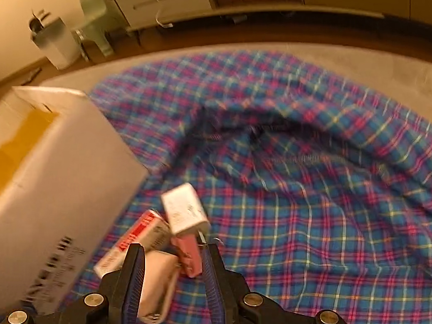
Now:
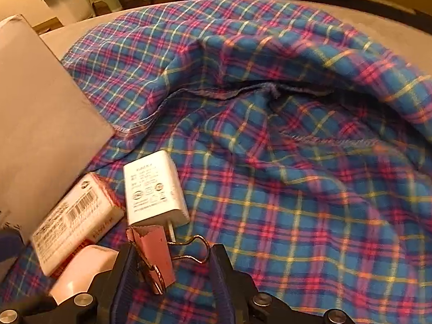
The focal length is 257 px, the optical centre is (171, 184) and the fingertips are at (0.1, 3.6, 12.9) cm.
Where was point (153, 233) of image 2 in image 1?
[187, 239]
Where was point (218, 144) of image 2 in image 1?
[220, 170]
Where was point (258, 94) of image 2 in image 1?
[243, 134]
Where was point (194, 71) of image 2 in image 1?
[200, 123]
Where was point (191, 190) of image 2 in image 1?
[206, 203]
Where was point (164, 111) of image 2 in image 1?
[180, 152]
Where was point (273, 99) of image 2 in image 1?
[254, 136]
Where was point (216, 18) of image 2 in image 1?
[206, 70]
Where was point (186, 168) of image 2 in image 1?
[201, 190]
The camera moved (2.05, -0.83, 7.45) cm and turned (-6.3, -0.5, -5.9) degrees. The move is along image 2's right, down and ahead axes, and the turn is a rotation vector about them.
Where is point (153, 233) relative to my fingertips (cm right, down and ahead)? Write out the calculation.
In image 1: (187, 239)
Lens distortion: small
With the camera's turn undone = (187, 239) rotated by (6.3, 0.5, 5.9) degrees = (185, 212)
Shift in x = 185 - 153 = 32 px
Pixels from centre = 185 - 171 = 14 px
Depth = (focal length × move right - pixels from centre × move ahead) / shift = (257 × 2.05 - 14 × 7.45) / 32 = (526.85 - 104.3) / 32 = 422.55 / 32 = 13.2 cm
Right of the camera = (x - centre x) × depth / focal length = (153 - 171) × 13.2 / 257 = -0.9 cm
Down from the camera = (y - centre y) × depth / focal length = (233 - 184) × 13.2 / 257 = 2.5 cm
From the fingertips = (right, down, depth) - fingertips = (-0.9, 2.5, 13.2) - (0.1, 3.6, 12.9) = (-1.0, -1.1, 0.3) cm
Is that point where the fingertips would close? maybe
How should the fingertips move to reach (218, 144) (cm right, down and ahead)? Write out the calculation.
In image 1: (220, 170)
Lens distortion: small
With the camera's turn undone = (220, 170) rotated by (6.3, 0.5, 5.9) degrees = (226, 147)
Shift in x = 226 - 218 = 8 px, too small to triangulate
Depth by eye ≈ 14.7 cm
Right of the camera = (x - centre x) × depth / focal length = (218 - 171) × 14.7 / 257 = 2.7 cm
Down from the camera = (y - centre y) × depth / focal length = (144 - 184) × 14.7 / 257 = -2.3 cm
From the fingertips = (right, down, depth) - fingertips = (2.7, -2.3, 14.7) - (0.1, 3.6, 12.9) = (2.6, -5.9, 1.8) cm
Is that point where the fingertips would close? no
